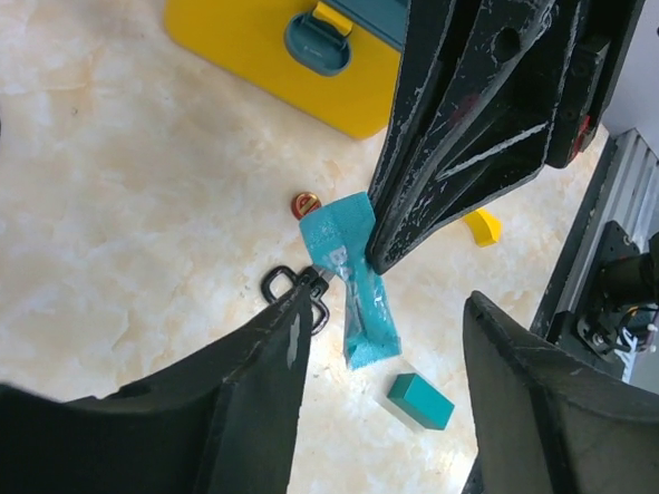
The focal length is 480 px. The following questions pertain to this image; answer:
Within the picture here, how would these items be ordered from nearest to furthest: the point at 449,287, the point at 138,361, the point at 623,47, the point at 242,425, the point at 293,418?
the point at 242,425, the point at 293,418, the point at 623,47, the point at 138,361, the point at 449,287

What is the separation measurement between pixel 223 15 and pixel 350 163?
16.6cm

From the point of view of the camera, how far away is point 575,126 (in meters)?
0.16

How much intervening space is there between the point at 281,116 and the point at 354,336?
0.30m

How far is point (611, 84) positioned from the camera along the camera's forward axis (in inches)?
6.14

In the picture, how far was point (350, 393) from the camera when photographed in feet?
1.31

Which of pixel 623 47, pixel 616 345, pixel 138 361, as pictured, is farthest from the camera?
pixel 616 345

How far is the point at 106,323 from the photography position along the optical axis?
333 mm

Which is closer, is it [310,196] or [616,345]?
[310,196]

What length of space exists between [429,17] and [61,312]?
0.957 feet

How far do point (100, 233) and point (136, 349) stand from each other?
0.271 ft

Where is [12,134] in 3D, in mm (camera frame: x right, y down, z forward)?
(-207, -74, 338)

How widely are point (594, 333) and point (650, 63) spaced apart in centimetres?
42.2

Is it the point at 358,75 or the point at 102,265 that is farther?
the point at 358,75

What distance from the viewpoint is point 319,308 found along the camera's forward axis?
405 millimetres

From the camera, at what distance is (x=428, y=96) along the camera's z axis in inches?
5.75

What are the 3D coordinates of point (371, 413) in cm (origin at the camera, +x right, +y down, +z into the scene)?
(3.6, 13.9, 40.3)

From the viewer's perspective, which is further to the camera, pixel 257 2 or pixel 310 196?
pixel 310 196

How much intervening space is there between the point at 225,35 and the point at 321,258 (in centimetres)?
28.5

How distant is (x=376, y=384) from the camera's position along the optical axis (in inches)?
16.20

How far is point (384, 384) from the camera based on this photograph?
0.41 m

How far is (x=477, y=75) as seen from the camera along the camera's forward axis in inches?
5.26

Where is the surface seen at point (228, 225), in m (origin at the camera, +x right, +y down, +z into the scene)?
(-0.078, -0.017, 0.388)
